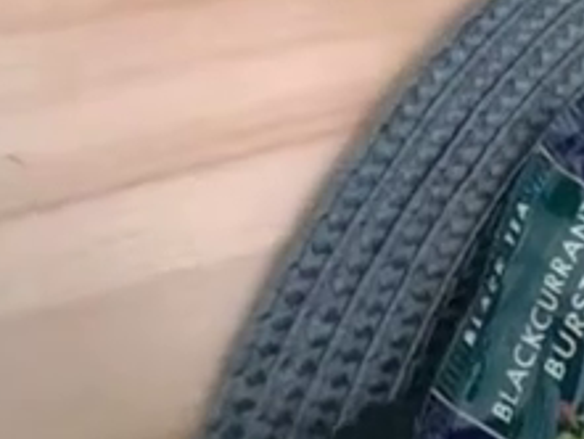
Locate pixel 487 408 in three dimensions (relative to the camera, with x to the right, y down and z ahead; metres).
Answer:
(0.026, 0.026, 0.113)

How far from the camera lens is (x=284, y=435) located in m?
0.108

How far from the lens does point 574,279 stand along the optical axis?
0.120 metres

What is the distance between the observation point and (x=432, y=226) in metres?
0.118

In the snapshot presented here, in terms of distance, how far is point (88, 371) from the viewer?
10.4 cm

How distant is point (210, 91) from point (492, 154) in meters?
0.040

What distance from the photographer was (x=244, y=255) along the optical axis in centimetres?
11.1

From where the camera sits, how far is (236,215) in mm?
111

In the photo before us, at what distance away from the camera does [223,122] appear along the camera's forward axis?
0.112 metres

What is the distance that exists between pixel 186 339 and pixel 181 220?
1.4 cm

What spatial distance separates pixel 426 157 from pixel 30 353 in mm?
55

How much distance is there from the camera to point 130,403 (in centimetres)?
10.5

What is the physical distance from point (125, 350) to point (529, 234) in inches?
2.19

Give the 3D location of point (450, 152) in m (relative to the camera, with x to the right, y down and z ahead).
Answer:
(0.022, -0.010, 0.120)

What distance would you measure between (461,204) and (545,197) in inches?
0.50

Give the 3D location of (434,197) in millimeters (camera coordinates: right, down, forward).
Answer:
(20, -3, 119)

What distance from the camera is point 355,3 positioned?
12.0 cm

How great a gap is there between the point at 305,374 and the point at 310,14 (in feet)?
0.154
